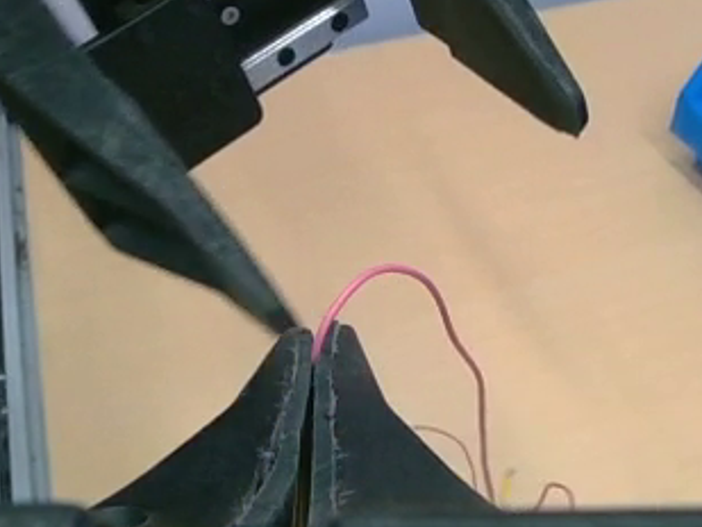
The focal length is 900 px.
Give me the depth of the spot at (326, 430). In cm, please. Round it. 10 cm.
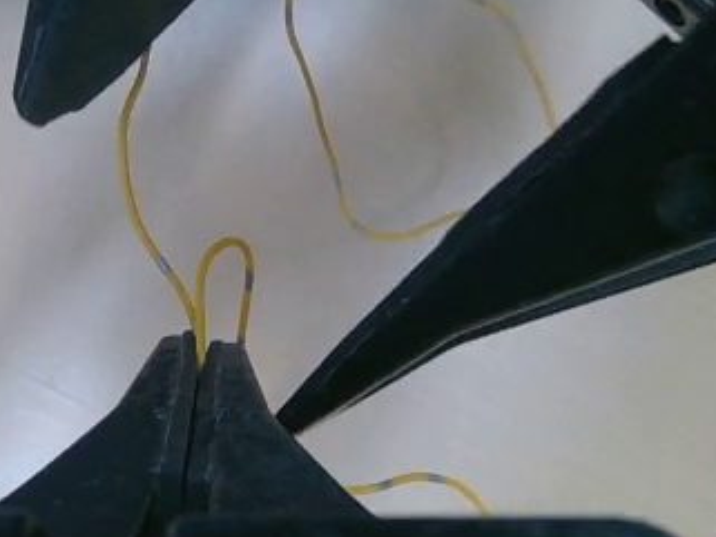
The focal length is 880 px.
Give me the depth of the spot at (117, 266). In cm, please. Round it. 26 cm.
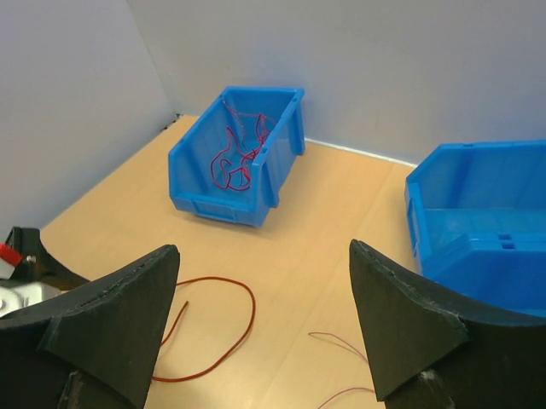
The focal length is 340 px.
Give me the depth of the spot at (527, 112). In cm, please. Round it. 42 cm.
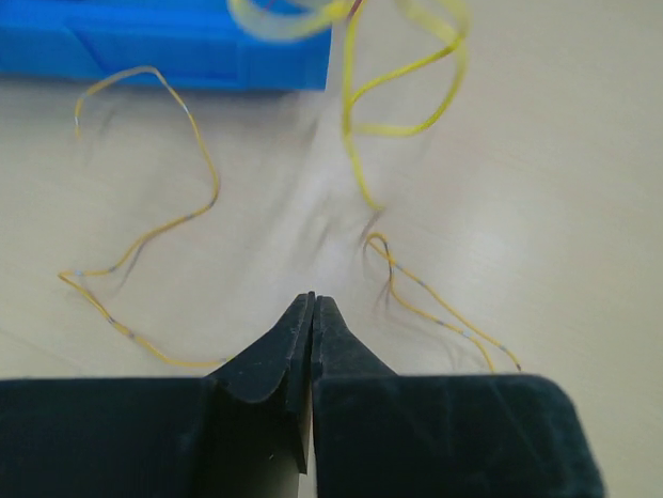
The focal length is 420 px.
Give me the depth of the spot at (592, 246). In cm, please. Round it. 24 cm.
